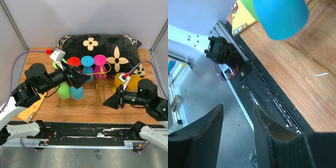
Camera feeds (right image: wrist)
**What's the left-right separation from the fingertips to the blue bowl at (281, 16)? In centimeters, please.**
Maybe 6.5 centimeters to the right.

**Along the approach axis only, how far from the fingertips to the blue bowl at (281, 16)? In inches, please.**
Approx. 6.0 inches.

